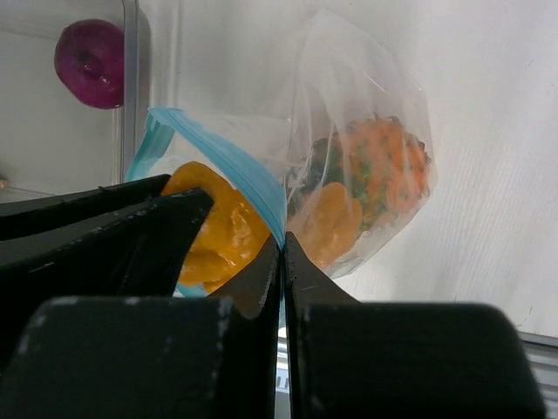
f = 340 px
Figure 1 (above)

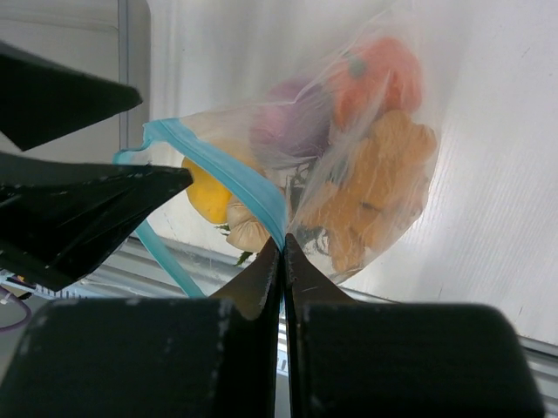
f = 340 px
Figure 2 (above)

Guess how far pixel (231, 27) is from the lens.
15.1 inches
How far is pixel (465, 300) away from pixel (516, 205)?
4.8 inches
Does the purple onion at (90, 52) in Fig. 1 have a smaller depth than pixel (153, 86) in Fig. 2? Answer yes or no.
Yes
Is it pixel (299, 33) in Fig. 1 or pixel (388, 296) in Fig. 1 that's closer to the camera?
Pixel (299, 33) in Fig. 1
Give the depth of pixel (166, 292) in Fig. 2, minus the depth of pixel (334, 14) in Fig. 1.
5.3 inches
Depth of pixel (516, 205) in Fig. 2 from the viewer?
14.3 inches
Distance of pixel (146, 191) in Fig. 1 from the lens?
6.9 inches
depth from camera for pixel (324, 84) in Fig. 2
14.2 inches
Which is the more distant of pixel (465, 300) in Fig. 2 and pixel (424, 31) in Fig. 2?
Pixel (465, 300) in Fig. 2
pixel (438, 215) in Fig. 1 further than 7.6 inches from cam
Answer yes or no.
Yes
